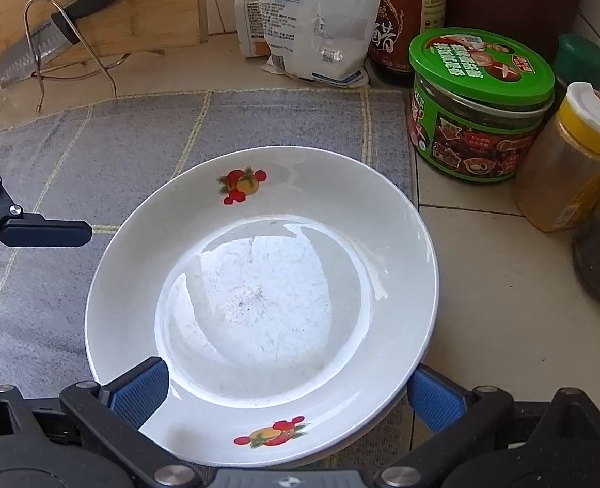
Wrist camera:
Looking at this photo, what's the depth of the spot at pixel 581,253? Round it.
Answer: 20 cm.
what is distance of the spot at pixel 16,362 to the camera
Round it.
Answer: 22 cm.
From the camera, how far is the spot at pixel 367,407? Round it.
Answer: 13 cm.
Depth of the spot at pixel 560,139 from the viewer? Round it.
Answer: 19 cm.
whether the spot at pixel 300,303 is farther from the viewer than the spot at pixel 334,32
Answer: No.
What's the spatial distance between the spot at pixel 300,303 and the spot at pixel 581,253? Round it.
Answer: 19 cm.
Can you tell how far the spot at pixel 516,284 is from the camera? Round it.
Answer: 22 cm.
